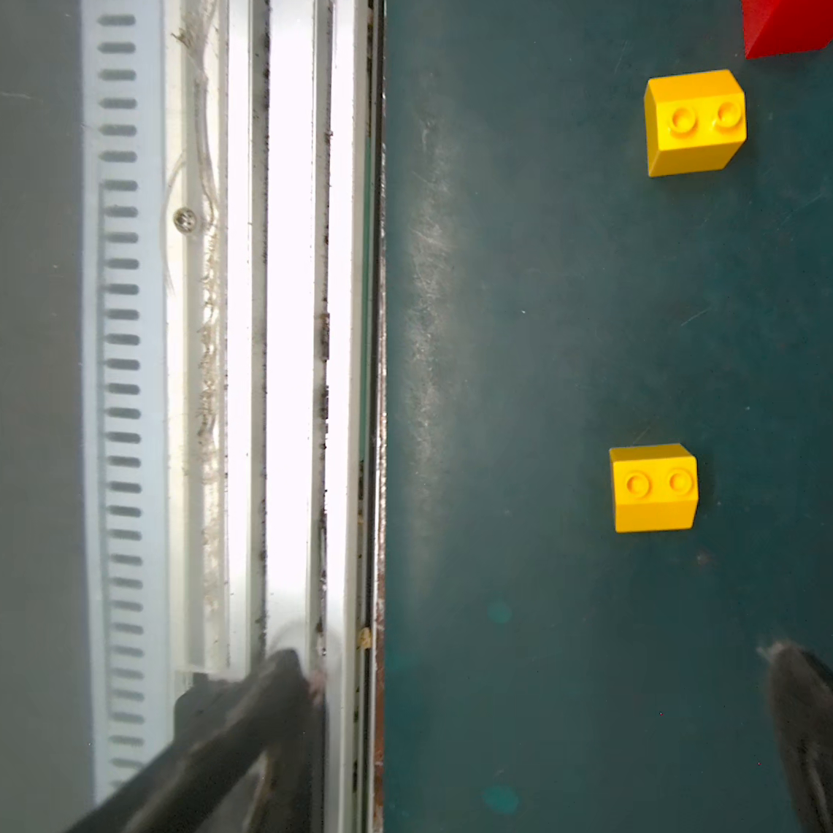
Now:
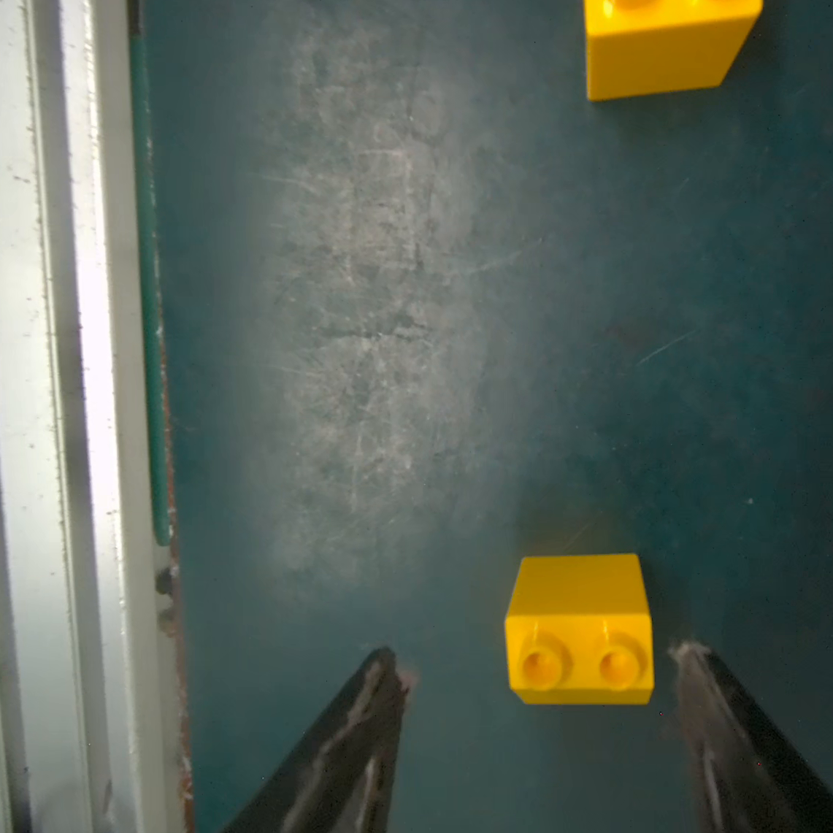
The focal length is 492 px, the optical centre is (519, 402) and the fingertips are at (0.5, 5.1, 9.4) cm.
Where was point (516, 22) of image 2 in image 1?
[607, 134]
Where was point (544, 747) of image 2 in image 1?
[624, 568]
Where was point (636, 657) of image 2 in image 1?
[689, 471]
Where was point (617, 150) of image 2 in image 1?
[665, 204]
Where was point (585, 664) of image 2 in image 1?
[660, 483]
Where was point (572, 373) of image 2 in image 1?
[639, 333]
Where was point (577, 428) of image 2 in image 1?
[643, 366]
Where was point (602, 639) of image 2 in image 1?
[670, 469]
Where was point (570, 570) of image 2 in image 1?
[641, 453]
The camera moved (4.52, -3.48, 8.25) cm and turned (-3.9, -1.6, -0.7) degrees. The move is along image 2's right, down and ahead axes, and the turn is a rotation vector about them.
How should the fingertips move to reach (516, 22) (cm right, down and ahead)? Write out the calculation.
Same point in image 1: (607, 134)
Lens distortion: small
With the camera's turn undone = (607, 134) rotated by (3.9, 1.6, 0.7) degrees = (629, 88)
Parallax in x = 629 - 516 = 113 px
Pixels from centre = 629 - 519 = 110 px
Depth = (focal length · move right - pixels from centre · move ahead) / parallax = (492 · 4.52 - 110 · 8.25) / 113 = (2223.84 - 907.5) / 113 = 1316.34 / 113 = 11.6 cm
Right of the camera ≈ -0.1 cm
Down from the camera ≈ -8.4 cm
From the fingertips = (right, down, depth) - fingertips = (-0.1, -8.4, 11.6) - (0.5, 5.1, 9.4) = (-0.6, -13.5, 2.2) cm
Between the fingers? no
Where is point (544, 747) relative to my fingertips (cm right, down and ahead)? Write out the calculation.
Same point in image 1: (624, 568)
Lens distortion: small
With the camera's turn undone = (624, 568) rotated by (3.9, 1.6, 0.7) degrees = (634, 534)
Parallax in y = 534 - 747 = -213 px
Pixels from centre = 534 - 402 = 132 px
Depth = (focal length · move down - pixels from centre · move ahead) / parallax = (492 · (-3.48) - 132 · 8.25) / (-213) = (-1712.16 - 1089) / (-213) = -2801.16 / (-213) = 13.2 cm
Right of the camera ≈ 0.7 cm
Down from the camera ≈ 8.7 cm
From the fingertips = (right, down, depth) - fingertips = (0.7, 8.7, 13.2) - (0.5, 5.1, 9.4) = (0.2, 3.6, 3.8) cm
Between the fingers? no
